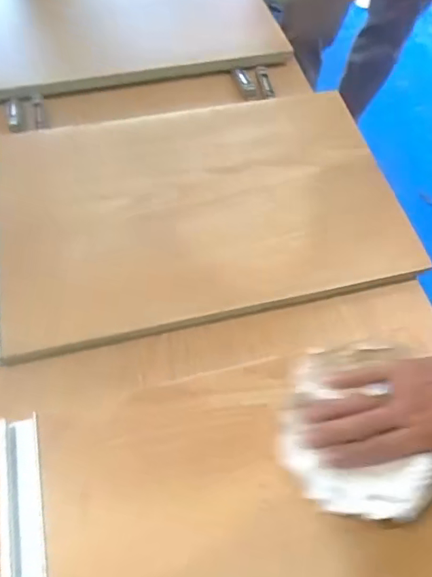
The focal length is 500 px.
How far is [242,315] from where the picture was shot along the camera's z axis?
0.577 m

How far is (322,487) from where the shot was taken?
0.459 m

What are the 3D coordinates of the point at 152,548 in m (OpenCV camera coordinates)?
(-0.054, 0.221, 0.433)

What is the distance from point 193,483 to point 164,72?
0.597 meters

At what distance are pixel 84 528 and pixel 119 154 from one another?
1.437 ft

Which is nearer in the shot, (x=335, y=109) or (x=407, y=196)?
(x=335, y=109)

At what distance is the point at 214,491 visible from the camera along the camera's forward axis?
464 millimetres

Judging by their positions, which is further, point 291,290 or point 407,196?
point 407,196

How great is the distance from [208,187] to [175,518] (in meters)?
0.387

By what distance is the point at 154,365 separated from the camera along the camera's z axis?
52.5 cm

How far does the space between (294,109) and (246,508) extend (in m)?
0.538

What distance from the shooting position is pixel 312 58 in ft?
3.547

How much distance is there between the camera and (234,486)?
468mm

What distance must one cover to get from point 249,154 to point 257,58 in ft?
0.713

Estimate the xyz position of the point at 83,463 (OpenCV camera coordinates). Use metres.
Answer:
(-0.123, 0.161, 0.466)

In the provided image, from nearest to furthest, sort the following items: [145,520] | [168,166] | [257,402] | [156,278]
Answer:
[145,520]
[257,402]
[156,278]
[168,166]

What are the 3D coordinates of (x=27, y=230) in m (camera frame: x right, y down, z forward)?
(-0.227, -0.070, 0.590)

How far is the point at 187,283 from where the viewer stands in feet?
1.889

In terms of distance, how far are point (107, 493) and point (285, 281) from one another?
296 mm

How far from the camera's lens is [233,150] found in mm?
667

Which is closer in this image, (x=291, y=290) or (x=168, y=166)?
(x=291, y=290)

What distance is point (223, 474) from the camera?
1.549 ft

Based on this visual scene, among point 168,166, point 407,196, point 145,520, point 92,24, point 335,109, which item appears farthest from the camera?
point 407,196
